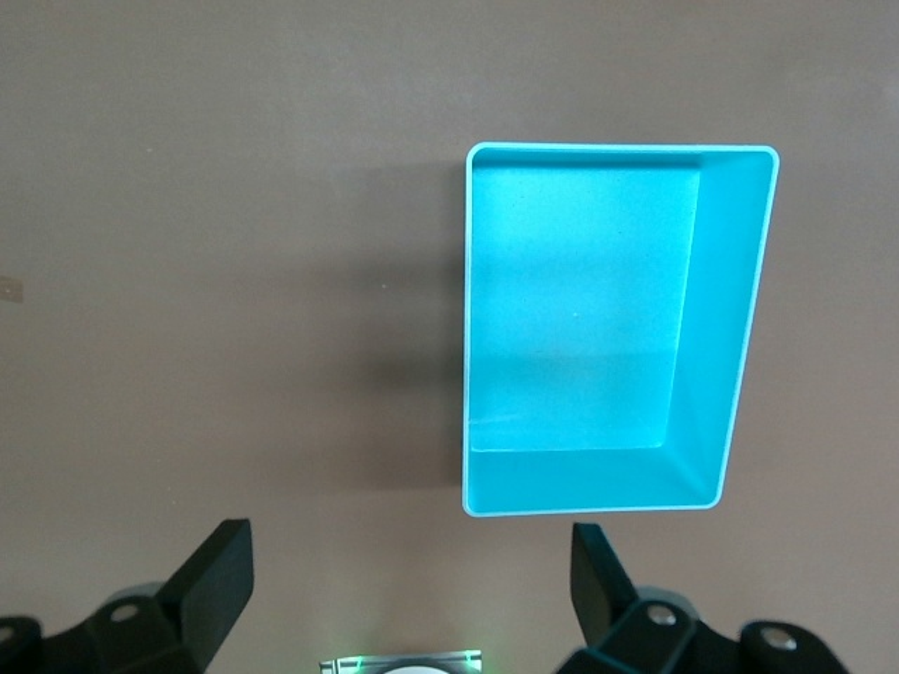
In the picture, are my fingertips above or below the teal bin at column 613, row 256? The fingertips appear below the teal bin at column 613, row 256 in the picture.
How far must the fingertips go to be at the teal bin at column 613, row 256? About 42.7 cm from the teal bin at column 613, row 256.
